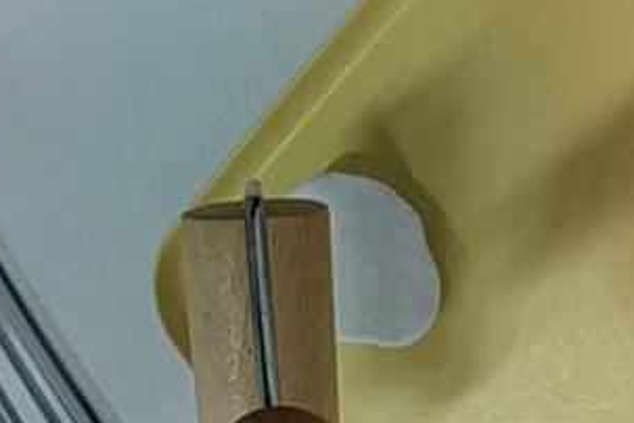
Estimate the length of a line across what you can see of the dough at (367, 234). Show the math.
Real size ~ 6.5 cm
Edge pixels: (350, 174), (400, 346)
Size in pixels = sqrt((400 - 350)**2 + (346 - 174)**2) = 179 px
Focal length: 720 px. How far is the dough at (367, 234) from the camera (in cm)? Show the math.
Distance = focal length * real size / size in pixels = 720 * 6.5 / 179 = 26.1 cm
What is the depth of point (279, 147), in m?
0.284
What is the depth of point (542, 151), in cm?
22.9
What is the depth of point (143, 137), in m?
0.324
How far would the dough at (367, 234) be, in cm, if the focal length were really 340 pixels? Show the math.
Distance = focal length * real size / size in pixels = 340 * 6.5 / 179 = 12.3 cm
